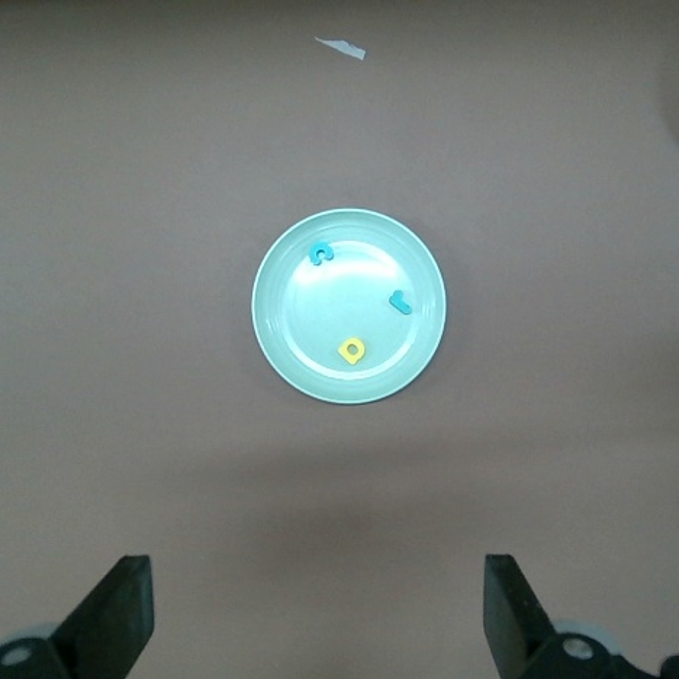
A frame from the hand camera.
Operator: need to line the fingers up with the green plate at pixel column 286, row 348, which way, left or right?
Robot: Left
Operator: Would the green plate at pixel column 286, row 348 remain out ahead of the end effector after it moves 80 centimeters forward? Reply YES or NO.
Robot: NO
